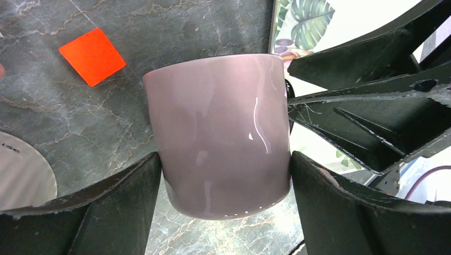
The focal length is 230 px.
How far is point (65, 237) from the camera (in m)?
0.060
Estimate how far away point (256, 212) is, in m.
0.124
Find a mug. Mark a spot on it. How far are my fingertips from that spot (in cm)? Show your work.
Where the fingertips would meet: pixel (226, 156), depth ≈ 14.9 cm
Mug: pixel (218, 109), depth ≈ 11.2 cm
Forward = object depth - fingertip depth = 11.2 - 14.9 = -3.7 cm
Right of the fingertips ≈ -0.3 cm
Down from the fingertips ≈ -2.8 cm
Total distance = √(forward² + right² + down²) = √((-3.7)² + (-0.3)² + (-2.8)²) = 4.6 cm
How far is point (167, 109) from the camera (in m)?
0.118
